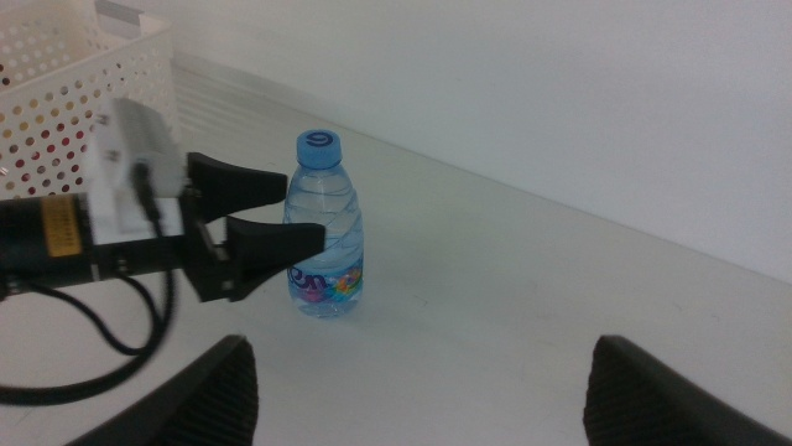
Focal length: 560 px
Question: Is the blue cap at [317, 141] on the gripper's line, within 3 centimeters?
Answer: No.

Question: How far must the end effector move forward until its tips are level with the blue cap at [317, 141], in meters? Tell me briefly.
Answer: The gripper's remaining advance to be level with the blue cap at [317, 141] is 0.280 meters.

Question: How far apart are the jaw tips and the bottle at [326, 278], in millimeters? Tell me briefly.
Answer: The distance separating the bottle at [326, 278] from the fingertips is 328 millimeters.

